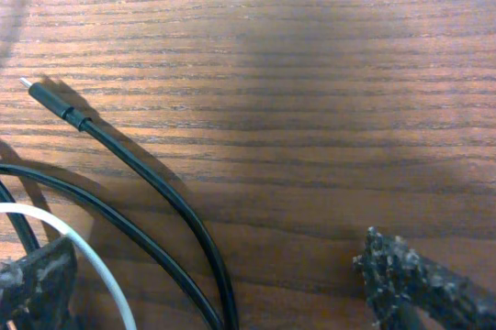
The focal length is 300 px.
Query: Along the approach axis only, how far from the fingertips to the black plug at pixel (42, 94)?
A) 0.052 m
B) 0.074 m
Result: A
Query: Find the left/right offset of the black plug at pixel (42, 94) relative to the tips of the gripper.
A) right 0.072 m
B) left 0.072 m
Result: B
